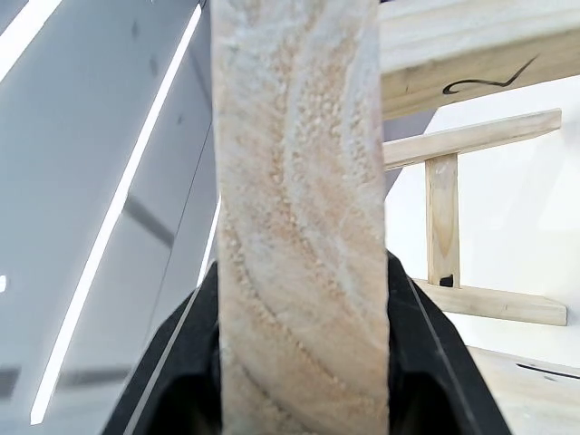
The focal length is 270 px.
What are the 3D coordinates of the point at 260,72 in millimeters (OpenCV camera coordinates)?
(-9, -34, 59)

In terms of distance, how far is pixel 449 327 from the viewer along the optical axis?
0.212 feet

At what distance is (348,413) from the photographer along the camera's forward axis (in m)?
0.057

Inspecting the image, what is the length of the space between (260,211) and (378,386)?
0.144ft

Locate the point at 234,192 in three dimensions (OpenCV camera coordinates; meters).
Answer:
(-0.014, -0.008, 0.059)

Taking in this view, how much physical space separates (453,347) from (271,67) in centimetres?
7.3

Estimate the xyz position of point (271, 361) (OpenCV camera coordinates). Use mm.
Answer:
(-6, 27, 57)

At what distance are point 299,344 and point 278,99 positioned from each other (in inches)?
2.05

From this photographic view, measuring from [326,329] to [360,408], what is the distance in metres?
0.018

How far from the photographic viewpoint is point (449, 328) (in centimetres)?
6.4

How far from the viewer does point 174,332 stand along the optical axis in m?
0.066

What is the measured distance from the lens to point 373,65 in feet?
0.194

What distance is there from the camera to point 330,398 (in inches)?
2.23

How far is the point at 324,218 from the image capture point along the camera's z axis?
5.8 centimetres

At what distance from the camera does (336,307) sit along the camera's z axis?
0.187 feet

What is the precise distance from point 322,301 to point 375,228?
1.9cm

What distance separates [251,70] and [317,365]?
64 millimetres

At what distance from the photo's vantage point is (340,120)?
5.9 cm
